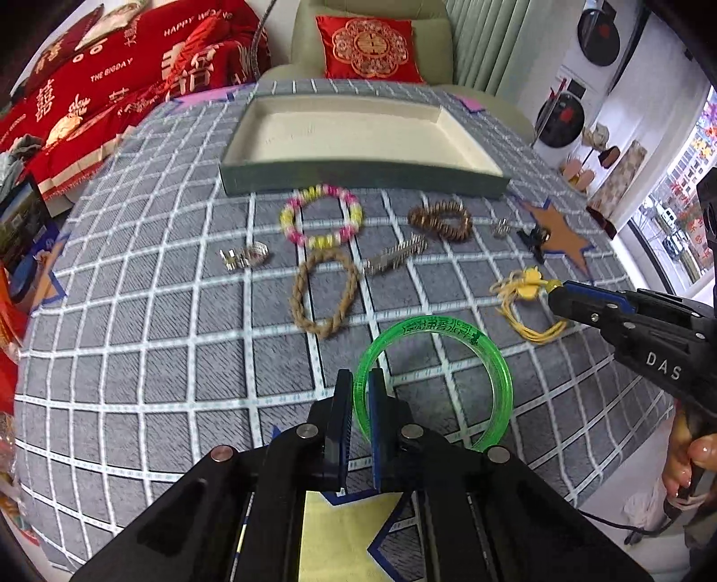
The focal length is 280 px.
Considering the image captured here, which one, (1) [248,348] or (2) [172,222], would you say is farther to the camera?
(2) [172,222]

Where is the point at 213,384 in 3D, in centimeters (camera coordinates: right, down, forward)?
(-8.8, 4.7, 14.3)

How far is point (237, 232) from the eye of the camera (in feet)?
0.66

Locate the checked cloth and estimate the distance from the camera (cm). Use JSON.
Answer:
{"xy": [135, 358], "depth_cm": 13.8}

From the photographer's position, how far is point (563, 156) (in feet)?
5.20

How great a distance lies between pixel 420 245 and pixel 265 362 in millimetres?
147

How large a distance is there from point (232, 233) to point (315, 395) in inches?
5.63

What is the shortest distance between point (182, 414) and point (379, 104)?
443mm

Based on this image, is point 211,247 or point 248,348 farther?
point 211,247

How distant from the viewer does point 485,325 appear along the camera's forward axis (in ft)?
0.62

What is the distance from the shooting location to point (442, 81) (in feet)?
3.15

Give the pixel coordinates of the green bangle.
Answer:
(433, 381)

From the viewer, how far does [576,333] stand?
0.20m

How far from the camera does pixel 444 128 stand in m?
0.35

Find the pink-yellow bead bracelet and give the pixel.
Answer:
[320, 215]

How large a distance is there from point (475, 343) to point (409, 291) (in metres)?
0.07

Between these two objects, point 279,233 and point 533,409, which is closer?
point 533,409

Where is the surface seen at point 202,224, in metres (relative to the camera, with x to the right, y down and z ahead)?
(-0.136, -0.071, 0.201)

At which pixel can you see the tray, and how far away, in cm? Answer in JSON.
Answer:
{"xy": [359, 177], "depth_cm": 22.9}

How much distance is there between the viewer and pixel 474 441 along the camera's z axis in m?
0.15

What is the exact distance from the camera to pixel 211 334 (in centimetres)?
15.8
